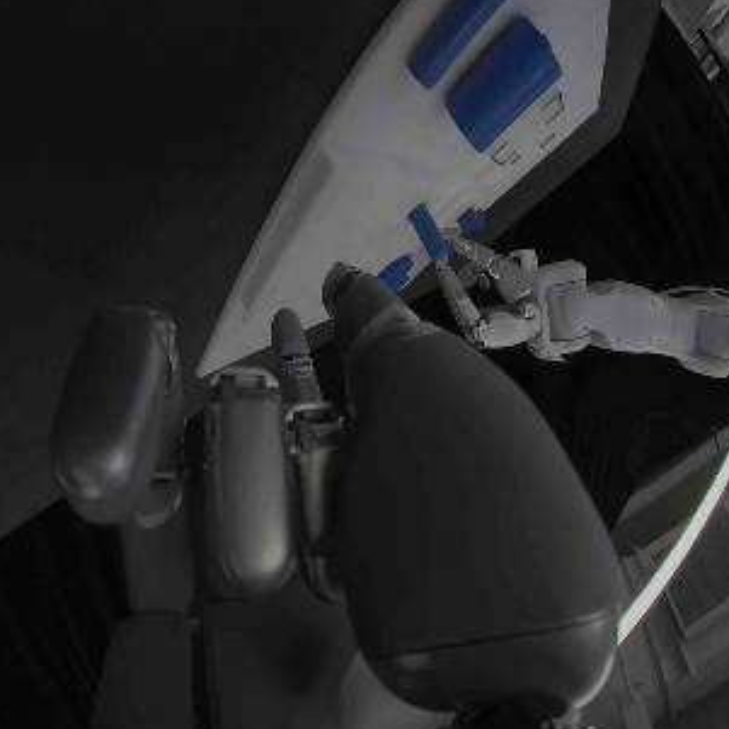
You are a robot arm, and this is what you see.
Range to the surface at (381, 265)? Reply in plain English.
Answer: The estimated depth of the surface at (381, 265) from the camera is 34.2 cm.
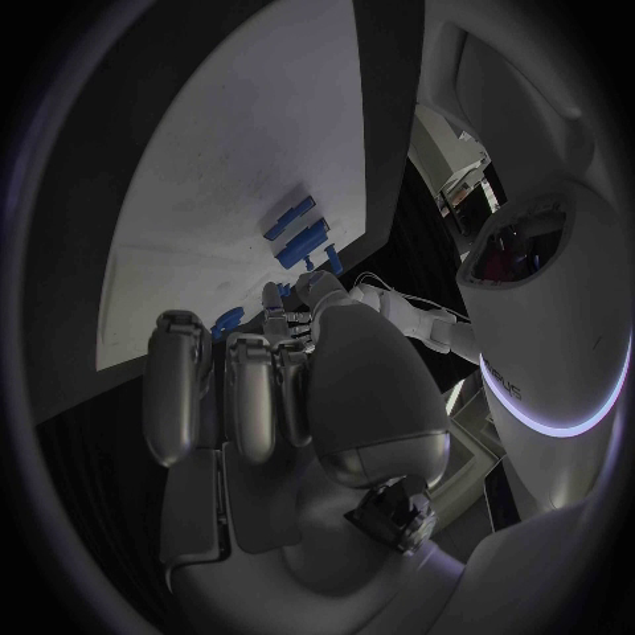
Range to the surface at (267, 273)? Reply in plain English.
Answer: The estimated depth of the surface at (267, 273) from the camera is 27.7 cm.
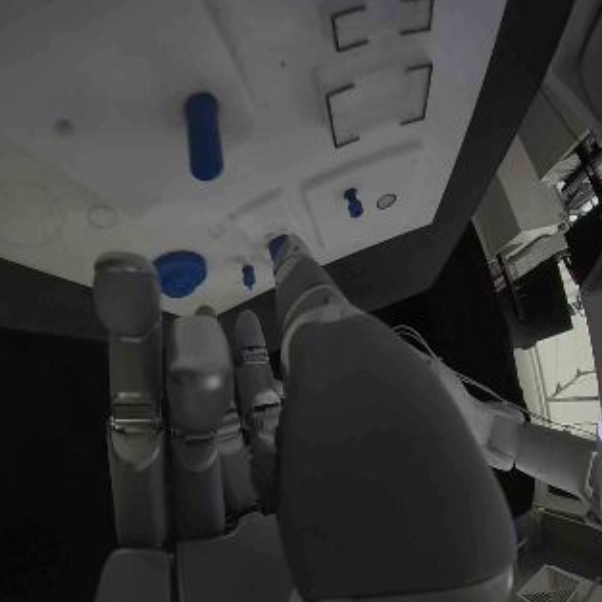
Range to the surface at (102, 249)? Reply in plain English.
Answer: The estimated depth of the surface at (102, 249) from the camera is 18.1 cm.
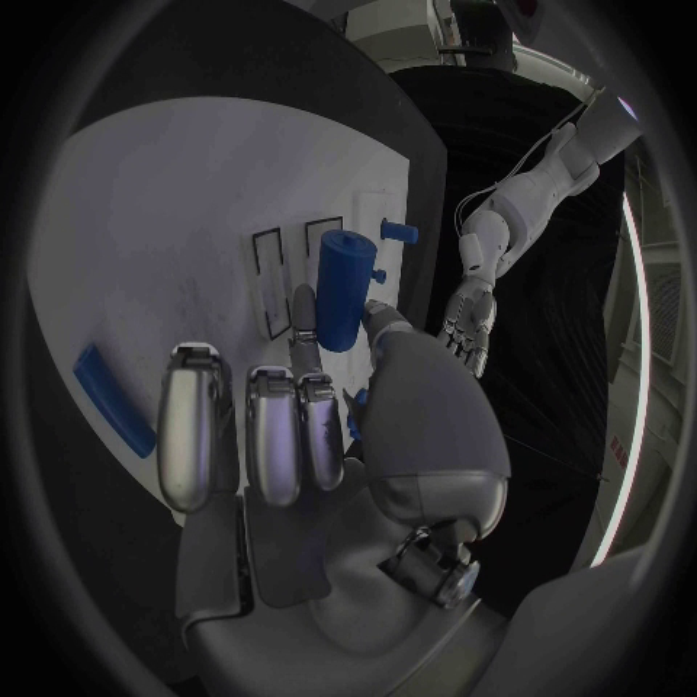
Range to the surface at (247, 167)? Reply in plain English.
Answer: The estimated depth of the surface at (247, 167) from the camera is 8.7 cm.
